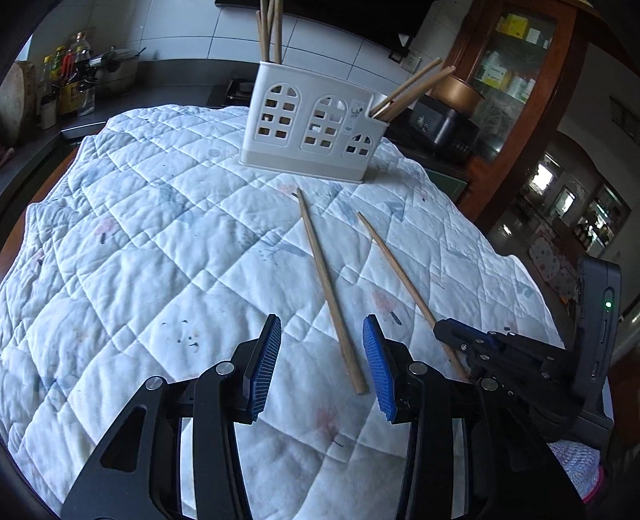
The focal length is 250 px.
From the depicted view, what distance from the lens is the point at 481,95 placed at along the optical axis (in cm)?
72.7

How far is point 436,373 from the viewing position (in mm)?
69

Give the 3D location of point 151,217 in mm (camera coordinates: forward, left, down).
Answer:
(193, 164, -40)

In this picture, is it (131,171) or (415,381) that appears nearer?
(415,381)

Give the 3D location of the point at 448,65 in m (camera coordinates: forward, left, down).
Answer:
(0.941, -0.714, -1.103)

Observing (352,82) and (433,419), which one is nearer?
(433,419)

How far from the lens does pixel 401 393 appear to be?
0.064 metres

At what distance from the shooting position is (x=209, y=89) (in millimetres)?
698

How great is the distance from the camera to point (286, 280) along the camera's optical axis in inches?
7.73

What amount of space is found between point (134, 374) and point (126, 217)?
0.154 meters

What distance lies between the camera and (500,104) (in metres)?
0.806

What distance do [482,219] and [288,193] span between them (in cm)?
112.8

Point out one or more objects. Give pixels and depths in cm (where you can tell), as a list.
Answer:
- black cooker (444,124): 82.8 cm
- wooden glass-front cabinet (516,80)
- white quilted cloth (140,260): 16.0 cm
- white utensil holder (312,128): 28.8 cm

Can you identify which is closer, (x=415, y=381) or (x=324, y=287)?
(x=415, y=381)

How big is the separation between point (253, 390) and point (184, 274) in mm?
136

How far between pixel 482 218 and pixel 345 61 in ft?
3.308

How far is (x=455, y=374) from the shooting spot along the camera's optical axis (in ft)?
0.591

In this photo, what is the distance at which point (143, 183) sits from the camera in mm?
221
